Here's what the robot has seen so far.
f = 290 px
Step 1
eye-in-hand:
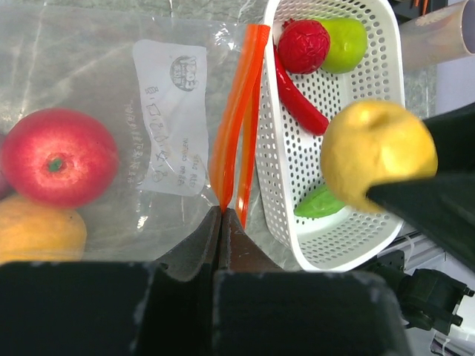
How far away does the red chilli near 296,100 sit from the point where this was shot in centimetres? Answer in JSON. {"estimate_cm": 38.6}
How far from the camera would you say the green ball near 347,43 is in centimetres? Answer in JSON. {"estimate_cm": 38.1}
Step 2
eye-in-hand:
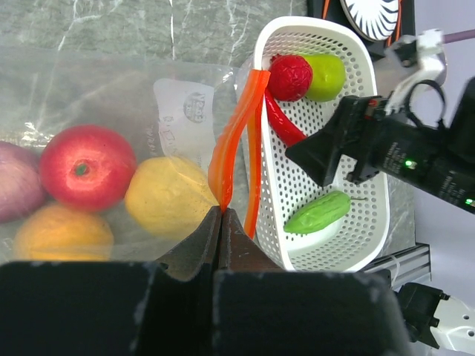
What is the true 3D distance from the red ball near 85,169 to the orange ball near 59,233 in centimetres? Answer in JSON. {"estimate_cm": 5.8}
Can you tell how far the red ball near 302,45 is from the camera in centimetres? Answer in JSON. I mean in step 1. {"estimate_cm": 34.9}
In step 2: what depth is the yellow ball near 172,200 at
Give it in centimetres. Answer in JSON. {"estimate_cm": 25.0}
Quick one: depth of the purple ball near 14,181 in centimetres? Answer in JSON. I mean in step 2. {"estimate_cm": 26.2}
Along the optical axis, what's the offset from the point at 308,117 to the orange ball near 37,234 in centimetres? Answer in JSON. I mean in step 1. {"estimate_cm": -17.6}
